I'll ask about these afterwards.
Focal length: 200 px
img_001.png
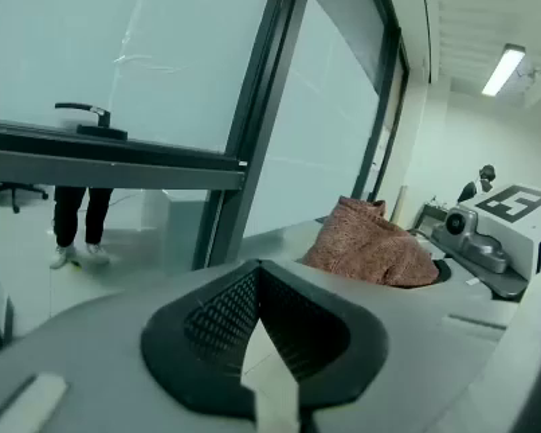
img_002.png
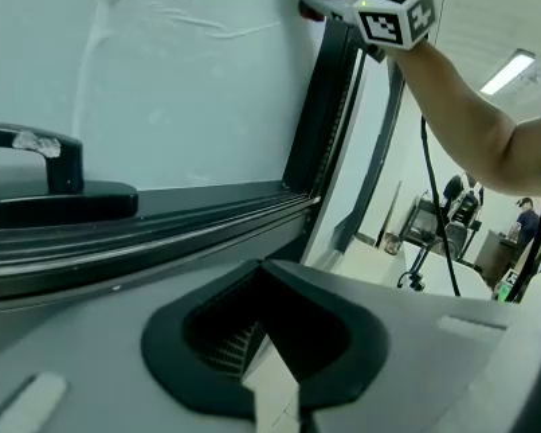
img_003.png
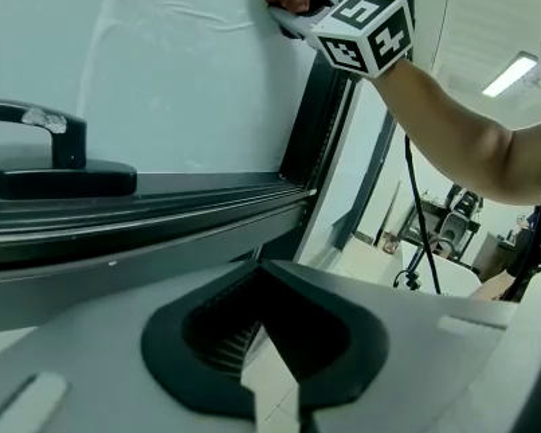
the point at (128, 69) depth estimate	13.5 cm
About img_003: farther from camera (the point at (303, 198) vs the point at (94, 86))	The point at (303, 198)
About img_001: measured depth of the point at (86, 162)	33.4 cm
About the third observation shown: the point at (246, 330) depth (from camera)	10.8 cm
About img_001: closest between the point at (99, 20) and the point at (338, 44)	The point at (99, 20)
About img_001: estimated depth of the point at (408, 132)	244.1 cm
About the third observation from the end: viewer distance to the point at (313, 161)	116.9 cm
